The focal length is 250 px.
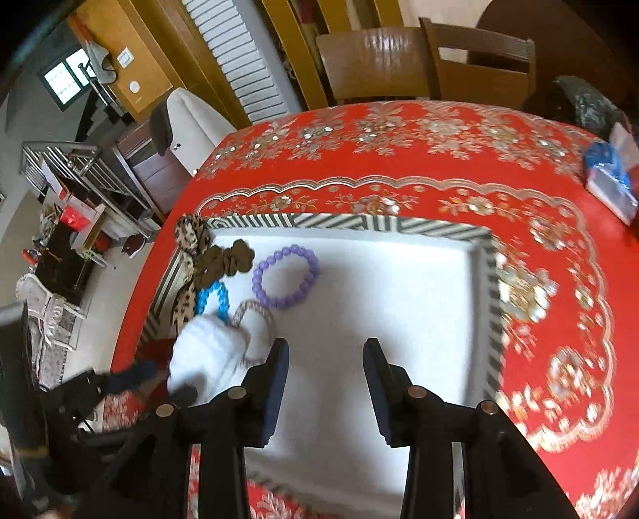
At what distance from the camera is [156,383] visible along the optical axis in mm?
205

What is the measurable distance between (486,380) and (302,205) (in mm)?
258

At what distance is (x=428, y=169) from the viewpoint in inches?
10.17

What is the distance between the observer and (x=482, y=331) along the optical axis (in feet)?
0.521

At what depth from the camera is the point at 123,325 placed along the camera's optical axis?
295mm

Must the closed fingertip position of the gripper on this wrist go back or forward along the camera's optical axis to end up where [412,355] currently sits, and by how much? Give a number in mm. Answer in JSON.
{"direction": "forward", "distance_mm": 45}

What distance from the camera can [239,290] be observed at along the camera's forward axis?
247mm

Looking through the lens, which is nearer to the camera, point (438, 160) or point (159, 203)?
point (438, 160)

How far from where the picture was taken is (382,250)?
0.220 metres

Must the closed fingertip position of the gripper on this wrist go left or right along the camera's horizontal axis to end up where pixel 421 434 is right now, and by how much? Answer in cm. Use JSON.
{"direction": "right", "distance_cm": 2.8}

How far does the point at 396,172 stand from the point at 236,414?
0.961 ft

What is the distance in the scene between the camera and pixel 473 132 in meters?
0.273

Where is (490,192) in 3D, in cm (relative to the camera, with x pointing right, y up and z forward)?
(19.3, 10.4, 22.0)

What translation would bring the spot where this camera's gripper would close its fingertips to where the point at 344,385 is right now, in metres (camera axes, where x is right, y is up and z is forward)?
(0.016, -0.042, 0.049)

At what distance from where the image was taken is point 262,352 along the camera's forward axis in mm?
208

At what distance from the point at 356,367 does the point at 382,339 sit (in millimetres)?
30

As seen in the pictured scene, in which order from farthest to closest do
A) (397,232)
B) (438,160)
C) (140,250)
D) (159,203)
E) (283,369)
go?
(140,250) > (159,203) > (438,160) > (397,232) > (283,369)

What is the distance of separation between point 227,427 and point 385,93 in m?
0.928

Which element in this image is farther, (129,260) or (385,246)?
(129,260)

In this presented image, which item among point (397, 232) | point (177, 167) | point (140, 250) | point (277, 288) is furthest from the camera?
point (140, 250)

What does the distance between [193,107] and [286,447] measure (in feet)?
2.813

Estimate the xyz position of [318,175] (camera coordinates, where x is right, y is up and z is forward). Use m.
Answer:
(-0.005, 0.143, 0.303)

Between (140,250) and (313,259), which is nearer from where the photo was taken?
(313,259)

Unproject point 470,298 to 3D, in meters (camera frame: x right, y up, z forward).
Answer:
(0.123, -0.013, 0.178)

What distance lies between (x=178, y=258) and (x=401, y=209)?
0.263 metres

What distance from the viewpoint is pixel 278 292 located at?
23.2 centimetres

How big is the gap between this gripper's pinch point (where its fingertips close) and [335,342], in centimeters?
6.8
